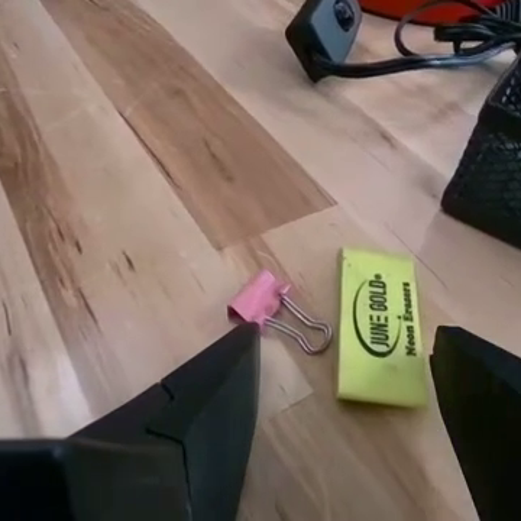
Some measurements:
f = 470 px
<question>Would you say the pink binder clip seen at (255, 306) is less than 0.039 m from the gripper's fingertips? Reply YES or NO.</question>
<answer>YES</answer>
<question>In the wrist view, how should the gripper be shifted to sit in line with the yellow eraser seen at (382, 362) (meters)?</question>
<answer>Right: 0.007 m, down: 0.004 m</answer>
